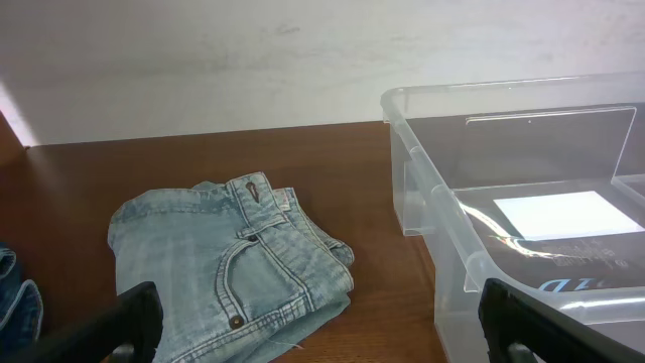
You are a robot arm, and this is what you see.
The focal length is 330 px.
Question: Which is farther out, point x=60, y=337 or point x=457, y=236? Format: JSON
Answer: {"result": "point x=457, y=236"}

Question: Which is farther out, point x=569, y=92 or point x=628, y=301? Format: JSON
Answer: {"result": "point x=569, y=92"}

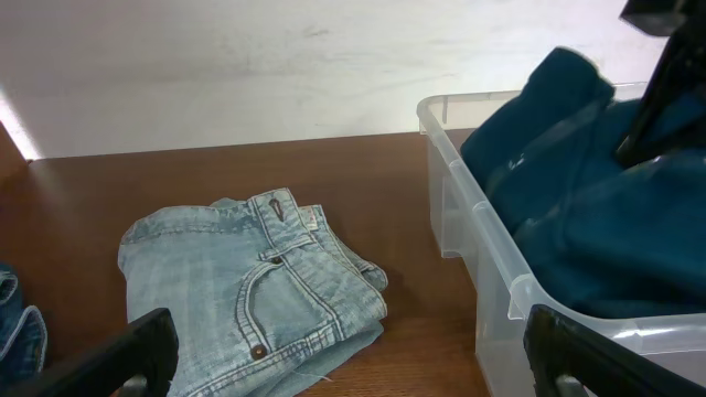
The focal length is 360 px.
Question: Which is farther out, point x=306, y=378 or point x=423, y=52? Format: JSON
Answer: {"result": "point x=423, y=52"}

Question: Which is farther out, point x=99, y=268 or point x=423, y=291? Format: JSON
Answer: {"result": "point x=99, y=268"}

